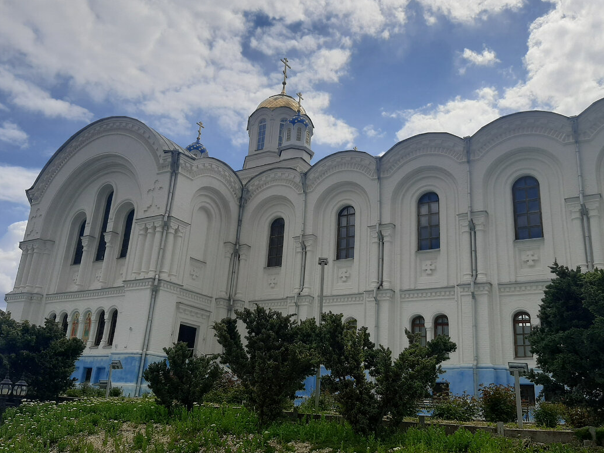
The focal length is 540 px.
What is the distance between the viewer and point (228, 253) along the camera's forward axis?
83.1ft

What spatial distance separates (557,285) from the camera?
1011 centimetres

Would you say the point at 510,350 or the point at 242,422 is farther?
the point at 510,350

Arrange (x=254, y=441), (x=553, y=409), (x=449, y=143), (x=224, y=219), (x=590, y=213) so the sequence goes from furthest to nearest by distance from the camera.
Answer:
(x=224, y=219), (x=449, y=143), (x=590, y=213), (x=553, y=409), (x=254, y=441)

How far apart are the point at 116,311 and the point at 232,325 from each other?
12.1 m

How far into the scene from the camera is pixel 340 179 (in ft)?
77.4

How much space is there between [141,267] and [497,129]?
597 inches

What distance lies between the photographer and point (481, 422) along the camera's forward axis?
1262cm

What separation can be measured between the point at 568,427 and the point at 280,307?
1349 cm

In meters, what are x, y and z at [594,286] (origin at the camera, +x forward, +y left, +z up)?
(9.23, -5.04, -1.03)

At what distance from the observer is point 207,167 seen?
24.7 meters

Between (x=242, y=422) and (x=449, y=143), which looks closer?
(x=242, y=422)

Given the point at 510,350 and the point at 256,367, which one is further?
the point at 510,350

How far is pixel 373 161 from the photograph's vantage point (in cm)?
2292

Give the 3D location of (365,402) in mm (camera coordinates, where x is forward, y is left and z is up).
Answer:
(10309, -1216, -3352)

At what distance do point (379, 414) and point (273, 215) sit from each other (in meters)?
16.2

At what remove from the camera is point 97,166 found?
88.7 ft

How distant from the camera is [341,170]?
23.7m

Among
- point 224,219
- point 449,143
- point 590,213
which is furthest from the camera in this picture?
point 224,219

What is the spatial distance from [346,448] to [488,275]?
11.4 meters

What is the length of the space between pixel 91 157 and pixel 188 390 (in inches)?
679

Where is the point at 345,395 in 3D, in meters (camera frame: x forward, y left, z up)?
(10.48, -0.85, -3.27)

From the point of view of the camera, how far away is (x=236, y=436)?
1115 cm
